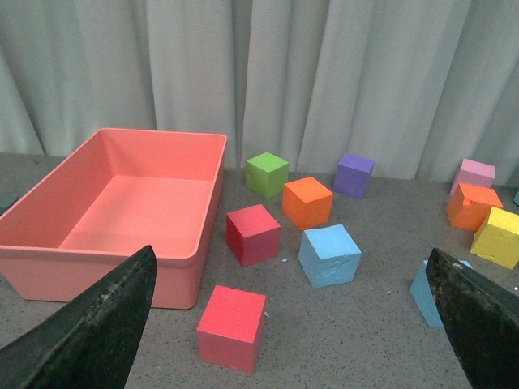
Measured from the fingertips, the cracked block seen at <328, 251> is 34.3 cm away.
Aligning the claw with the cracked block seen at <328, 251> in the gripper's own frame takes 8.3 cm to the right and 20.9 cm down.
